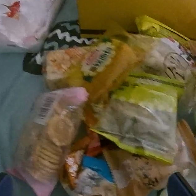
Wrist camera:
Estimate the distance that separates the white bag at 24,10 and the pink-edged cracker pack at 49,137. Answer in centimeters.
21 centimetres
Looking at this photo, is pixel 140,111 or the yellow box at 166,1 farther from where the picture was taken?
The yellow box at 166,1
How far is the yellow box at 166,1 to pixel 140,111 in centimeters?
16 centimetres
closest to cam between pixel 157,24 and pixel 20,56?
Pixel 157,24
quick q: the white bag at 24,10 under 60 centimetres from the cam?
Yes
